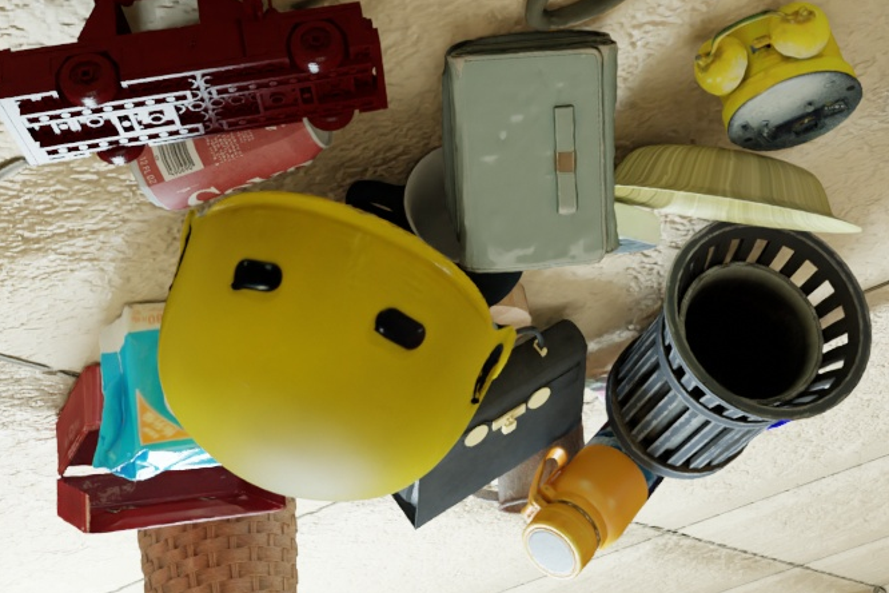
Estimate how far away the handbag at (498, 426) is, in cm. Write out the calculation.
Edges: (576, 325), (413, 527)
Actual size: about 21.1 cm
Size in pixels = sqrt((576 - 413)^2 + (527 - 325)^2) = 260 px
Focal length: about 1220 px
Distance from the camera = focal length * actual size / size in pixels = 1220 * 21.1 / 260 = 99.0 cm
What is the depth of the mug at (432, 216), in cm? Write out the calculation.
Edges: (355, 181), (511, 295)
Actual size: about 12.2 cm
Size in pixels = sqrt((511 - 355)^2 + (295 - 181)^2) = 193 px
Distance from the camera = focal length * actual size / size in pixels = 1220 * 12.2 / 193 = 77.1 cm
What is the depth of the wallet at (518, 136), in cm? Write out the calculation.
Edges: (529, 32), (529, 270)
Actual size: about 13.3 cm
Size in pixels = 270 - 32 = 238 px
Distance from the camera = focal length * actual size / size in pixels = 1220 * 13.3 / 238 = 68.2 cm
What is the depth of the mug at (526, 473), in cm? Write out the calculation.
Edges: (476, 496), (582, 424)
Actual size: about 12.3 cm
Size in pixels = sqrt((582 - 476)^2 + (496 - 424)^2) = 128 px
Distance from the camera = focal length * actual size / size in pixels = 1220 * 12.3 / 128 = 117.2 cm
